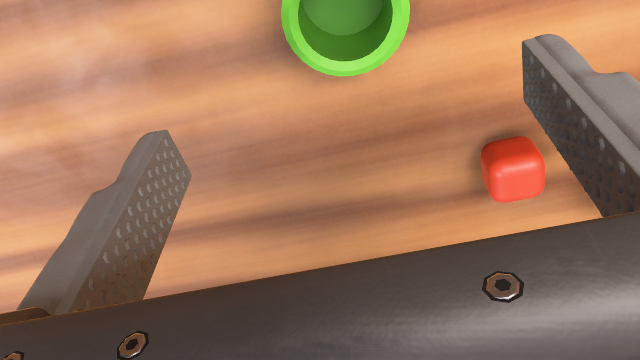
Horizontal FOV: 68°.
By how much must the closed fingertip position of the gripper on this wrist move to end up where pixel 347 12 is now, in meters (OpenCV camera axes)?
(0.005, -0.049, 0.046)

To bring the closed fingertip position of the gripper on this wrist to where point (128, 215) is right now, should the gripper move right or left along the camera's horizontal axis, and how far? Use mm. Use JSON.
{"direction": "left", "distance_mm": 56}

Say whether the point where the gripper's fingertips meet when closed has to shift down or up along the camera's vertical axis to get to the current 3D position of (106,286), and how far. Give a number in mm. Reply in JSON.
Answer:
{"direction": "down", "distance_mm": 45}

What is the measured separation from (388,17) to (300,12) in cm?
3.4

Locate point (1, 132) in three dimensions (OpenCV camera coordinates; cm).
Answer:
(-15.8, -2.4, 23.7)

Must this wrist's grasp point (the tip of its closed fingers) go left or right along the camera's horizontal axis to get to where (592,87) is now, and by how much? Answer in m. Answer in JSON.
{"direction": "right", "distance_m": 0.054}

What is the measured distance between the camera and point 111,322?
7.2 centimetres

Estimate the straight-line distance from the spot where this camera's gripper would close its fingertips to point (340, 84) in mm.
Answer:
71

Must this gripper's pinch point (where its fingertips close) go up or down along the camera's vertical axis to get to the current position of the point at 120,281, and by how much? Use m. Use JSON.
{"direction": "down", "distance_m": 0.045}

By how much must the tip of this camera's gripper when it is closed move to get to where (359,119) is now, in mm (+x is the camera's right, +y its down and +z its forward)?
(13, -8, 78)

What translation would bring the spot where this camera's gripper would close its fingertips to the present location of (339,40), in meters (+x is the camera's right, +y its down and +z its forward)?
(0.002, -0.037, 0.047)

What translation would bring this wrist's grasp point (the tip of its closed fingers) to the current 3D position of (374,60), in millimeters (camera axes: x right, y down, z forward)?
(14, -24, 27)

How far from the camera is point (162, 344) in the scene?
6.6 cm

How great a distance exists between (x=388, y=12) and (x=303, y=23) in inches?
1.29

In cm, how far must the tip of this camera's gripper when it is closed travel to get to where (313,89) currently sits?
7.3

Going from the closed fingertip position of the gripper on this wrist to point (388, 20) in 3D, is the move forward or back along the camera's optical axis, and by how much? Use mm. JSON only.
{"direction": "forward", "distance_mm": 27}

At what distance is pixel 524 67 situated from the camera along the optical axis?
0.452 ft

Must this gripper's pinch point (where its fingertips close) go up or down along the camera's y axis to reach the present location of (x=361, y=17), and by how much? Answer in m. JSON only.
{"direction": "up", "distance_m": 0.047}

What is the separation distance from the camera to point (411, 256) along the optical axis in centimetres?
6.6

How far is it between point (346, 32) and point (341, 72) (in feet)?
0.099
